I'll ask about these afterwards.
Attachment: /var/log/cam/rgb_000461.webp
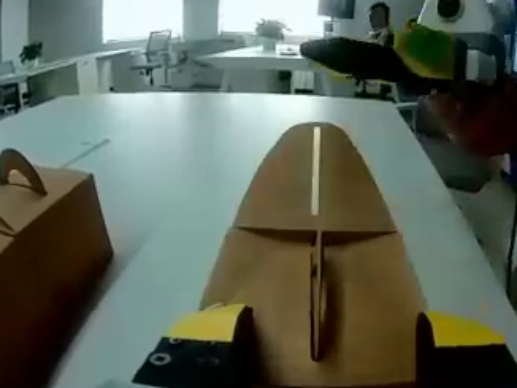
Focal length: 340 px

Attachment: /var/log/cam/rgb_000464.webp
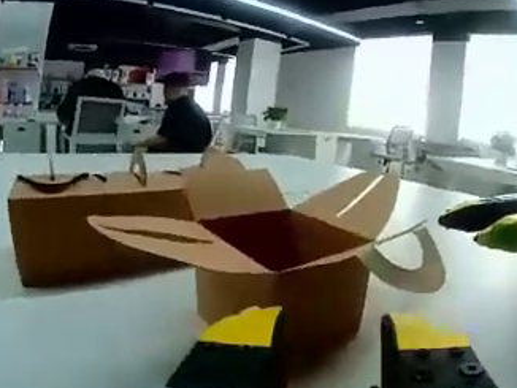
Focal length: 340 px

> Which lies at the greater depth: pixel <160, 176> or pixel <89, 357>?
It's pixel <160, 176>.
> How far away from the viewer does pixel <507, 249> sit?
The depth is 19.1 centimetres.
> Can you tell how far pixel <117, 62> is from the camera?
Looks like 515.4 centimetres.
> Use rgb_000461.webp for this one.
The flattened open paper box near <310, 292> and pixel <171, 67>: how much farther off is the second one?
415.5 centimetres farther.
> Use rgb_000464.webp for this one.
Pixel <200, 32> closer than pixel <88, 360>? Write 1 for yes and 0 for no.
0
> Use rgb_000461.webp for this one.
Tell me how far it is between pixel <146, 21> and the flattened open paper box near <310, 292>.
505.2 centimetres or so.
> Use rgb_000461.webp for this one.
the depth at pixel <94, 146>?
The depth is 55.8 centimetres.
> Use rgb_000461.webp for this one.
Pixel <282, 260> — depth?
Maybe 14.4 centimetres.
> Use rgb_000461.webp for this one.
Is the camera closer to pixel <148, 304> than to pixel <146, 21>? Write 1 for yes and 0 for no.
1
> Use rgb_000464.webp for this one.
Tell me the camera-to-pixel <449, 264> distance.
Approximately 37.4 centimetres.
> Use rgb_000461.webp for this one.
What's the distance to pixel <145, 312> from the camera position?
That's 23.1 centimetres.
